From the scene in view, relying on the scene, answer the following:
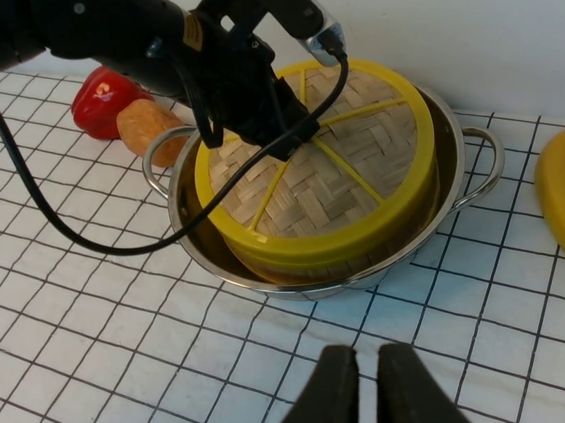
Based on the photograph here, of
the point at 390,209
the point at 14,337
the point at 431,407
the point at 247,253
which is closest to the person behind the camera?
the point at 431,407

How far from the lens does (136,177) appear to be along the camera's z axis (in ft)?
2.51

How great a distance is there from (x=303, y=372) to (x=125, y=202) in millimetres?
319

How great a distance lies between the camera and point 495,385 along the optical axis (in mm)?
484

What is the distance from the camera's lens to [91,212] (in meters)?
0.75

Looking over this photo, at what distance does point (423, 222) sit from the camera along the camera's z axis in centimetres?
53.1

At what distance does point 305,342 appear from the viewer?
1.835ft

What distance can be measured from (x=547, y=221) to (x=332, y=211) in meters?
0.20

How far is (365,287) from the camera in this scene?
0.56m

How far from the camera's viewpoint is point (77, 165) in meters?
0.81

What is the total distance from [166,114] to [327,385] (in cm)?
67.3

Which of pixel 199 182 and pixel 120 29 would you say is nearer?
pixel 120 29

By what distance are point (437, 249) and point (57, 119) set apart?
1.843ft

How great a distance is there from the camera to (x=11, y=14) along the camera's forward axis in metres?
0.34

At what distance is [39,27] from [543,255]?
43.0cm

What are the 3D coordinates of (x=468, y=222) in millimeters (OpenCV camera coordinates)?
(178, 11, 587)

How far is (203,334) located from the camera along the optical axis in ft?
1.96

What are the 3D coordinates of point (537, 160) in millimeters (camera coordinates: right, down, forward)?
(254, -52, 608)

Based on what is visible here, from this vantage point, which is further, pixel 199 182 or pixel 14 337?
pixel 14 337

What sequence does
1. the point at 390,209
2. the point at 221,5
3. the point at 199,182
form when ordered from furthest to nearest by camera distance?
the point at 199,182 → the point at 390,209 → the point at 221,5

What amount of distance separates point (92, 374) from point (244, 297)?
15.7 cm

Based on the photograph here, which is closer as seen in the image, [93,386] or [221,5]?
[221,5]

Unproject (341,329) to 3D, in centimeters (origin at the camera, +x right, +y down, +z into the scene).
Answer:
(5.2, 10.6, 55.7)
